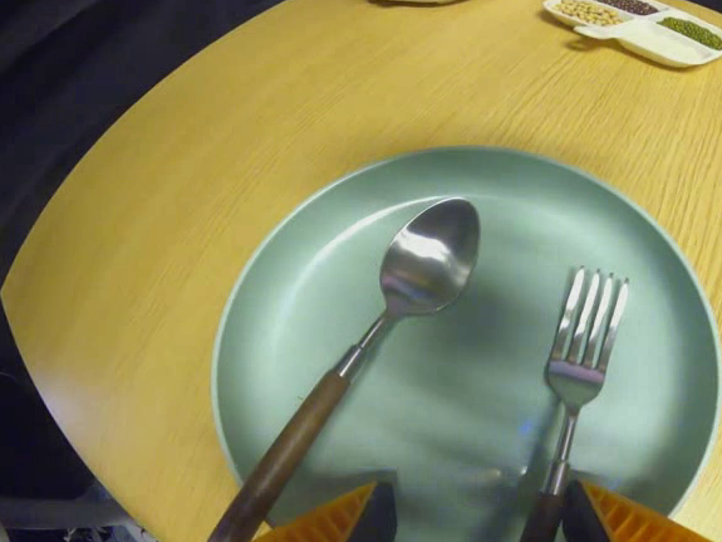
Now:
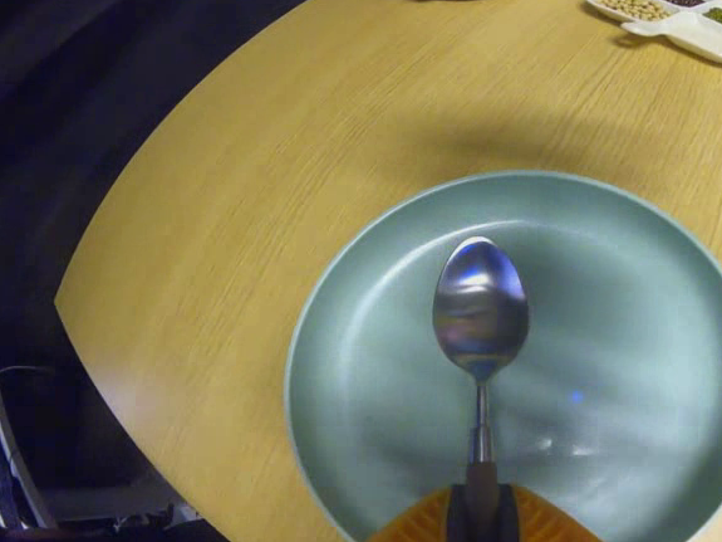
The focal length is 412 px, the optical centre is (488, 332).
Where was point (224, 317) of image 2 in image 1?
[159, 304]
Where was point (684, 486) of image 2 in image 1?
[646, 470]
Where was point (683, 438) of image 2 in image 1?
[640, 420]
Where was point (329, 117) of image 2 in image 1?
[281, 109]
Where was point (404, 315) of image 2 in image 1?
[341, 293]
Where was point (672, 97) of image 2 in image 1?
[620, 95]
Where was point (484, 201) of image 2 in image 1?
[431, 176]
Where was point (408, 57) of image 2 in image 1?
[365, 55]
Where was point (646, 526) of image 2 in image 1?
hidden
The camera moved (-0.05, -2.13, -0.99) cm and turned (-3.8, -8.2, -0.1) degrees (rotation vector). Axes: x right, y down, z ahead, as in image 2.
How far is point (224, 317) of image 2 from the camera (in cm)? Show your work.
Same point in image 1: (159, 304)
Lens distortion: too large to triangulate
Depth ≈ 21.5 cm
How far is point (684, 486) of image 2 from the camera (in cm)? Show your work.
Same point in image 1: (646, 470)
Lens distortion: too large to triangulate
Depth ≈ 14.9 cm
